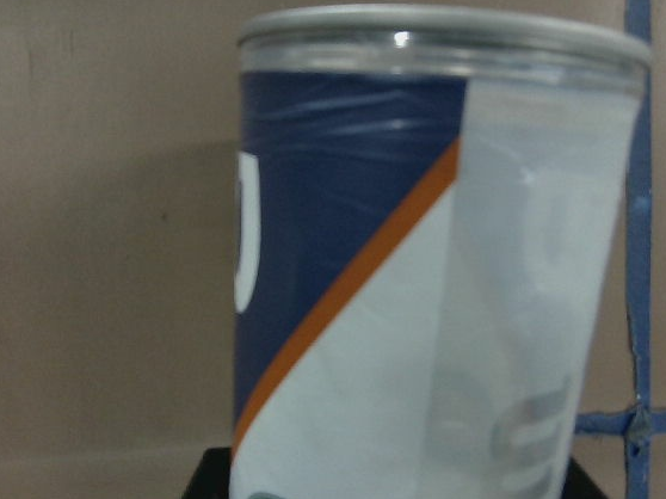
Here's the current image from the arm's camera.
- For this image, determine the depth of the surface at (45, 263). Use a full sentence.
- The z-distance from the camera to the surface at (45, 263) is 167 mm.
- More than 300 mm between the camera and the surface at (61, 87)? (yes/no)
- no
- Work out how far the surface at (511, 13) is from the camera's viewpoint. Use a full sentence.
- From where the picture was taken, the surface at (511, 13) is about 182 mm away.
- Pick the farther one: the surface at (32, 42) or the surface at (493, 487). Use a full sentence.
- Of the surface at (32, 42) and the surface at (493, 487), the one sitting further away is the surface at (32, 42).
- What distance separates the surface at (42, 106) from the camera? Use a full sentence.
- The estimated depth of the surface at (42, 106) from the camera is 164 mm.
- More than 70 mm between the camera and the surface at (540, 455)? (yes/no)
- yes
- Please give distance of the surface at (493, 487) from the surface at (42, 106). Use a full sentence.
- The distance from the surface at (493, 487) to the surface at (42, 106) is 158 mm.
